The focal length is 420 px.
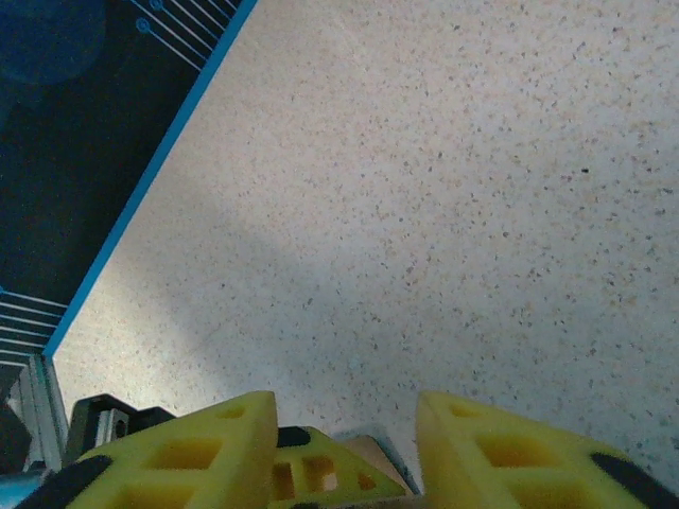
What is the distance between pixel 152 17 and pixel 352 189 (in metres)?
0.475

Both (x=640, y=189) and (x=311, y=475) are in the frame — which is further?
(x=640, y=189)

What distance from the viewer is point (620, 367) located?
18.3cm

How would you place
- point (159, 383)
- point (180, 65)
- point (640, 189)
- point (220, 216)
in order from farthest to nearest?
point (180, 65) > point (220, 216) > point (159, 383) > point (640, 189)

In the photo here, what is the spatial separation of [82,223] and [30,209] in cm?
6.7

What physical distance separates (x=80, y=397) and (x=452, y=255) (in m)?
0.485

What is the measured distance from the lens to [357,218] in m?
0.316

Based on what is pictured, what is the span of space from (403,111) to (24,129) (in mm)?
519

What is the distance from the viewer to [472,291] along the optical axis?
9.40 inches

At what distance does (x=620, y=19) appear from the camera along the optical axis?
24.0 centimetres

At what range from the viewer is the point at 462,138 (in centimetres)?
28.1

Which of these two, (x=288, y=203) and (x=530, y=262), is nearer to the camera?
(x=530, y=262)

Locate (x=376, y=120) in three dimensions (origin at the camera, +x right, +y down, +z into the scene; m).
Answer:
(0.029, -0.114, 0.342)

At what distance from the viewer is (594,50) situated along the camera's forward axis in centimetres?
24.4

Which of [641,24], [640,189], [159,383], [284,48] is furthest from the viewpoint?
[284,48]

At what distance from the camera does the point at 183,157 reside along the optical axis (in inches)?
21.80

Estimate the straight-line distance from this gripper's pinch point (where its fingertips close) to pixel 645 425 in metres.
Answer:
0.152

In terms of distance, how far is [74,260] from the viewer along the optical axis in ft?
2.097

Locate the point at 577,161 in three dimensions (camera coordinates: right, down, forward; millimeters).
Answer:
(130, -53, 227)

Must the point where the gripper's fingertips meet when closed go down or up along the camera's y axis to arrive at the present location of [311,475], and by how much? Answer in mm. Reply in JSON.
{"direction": "down", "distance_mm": 34}

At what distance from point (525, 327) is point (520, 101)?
0.479 ft

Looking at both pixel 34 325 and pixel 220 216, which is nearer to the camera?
pixel 220 216

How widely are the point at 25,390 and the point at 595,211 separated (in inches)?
29.76

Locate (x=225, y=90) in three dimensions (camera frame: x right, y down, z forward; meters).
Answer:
(-0.153, -0.223, 0.547)

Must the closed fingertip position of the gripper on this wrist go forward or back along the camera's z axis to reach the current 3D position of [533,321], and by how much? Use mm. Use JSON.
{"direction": "forward", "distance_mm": 120}

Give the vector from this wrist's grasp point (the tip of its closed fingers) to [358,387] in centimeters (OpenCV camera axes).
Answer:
(0.9, 4.7, 17.1)

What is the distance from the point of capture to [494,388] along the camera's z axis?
21.3 centimetres
